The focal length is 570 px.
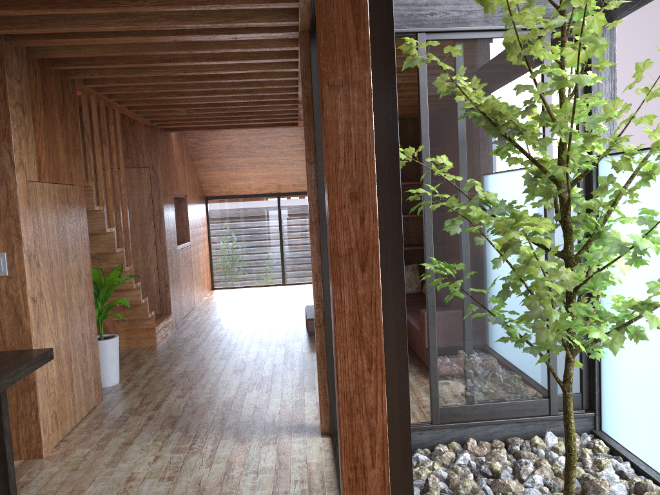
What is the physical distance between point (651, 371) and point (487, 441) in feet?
3.33

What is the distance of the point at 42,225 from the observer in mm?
3368

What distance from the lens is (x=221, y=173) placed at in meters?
8.86

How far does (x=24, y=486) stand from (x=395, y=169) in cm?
276

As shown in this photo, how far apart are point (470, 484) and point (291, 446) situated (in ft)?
3.24

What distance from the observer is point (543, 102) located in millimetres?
2196

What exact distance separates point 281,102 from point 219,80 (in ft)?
3.91

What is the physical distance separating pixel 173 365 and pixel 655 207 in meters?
3.92

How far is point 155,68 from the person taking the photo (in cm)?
393

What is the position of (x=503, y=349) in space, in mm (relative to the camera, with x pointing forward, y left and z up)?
(3404, -979, -585)

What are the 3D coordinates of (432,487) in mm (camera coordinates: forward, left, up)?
(2857, -464, -1184)

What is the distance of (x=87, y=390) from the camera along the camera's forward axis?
3915 mm

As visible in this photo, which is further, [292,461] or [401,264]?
[292,461]

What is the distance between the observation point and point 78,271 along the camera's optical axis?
388 centimetres

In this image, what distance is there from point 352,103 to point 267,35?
226 cm

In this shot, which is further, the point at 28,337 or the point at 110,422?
the point at 110,422

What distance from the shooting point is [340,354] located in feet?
3.85

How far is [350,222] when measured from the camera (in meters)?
1.15

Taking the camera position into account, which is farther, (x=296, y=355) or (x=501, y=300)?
(x=296, y=355)

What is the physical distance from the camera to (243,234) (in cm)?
952

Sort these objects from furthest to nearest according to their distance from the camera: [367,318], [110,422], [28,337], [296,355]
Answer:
1. [296,355]
2. [110,422]
3. [28,337]
4. [367,318]

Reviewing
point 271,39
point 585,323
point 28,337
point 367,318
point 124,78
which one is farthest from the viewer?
point 124,78

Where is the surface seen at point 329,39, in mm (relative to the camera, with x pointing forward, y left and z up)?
(1123, 20, 415)
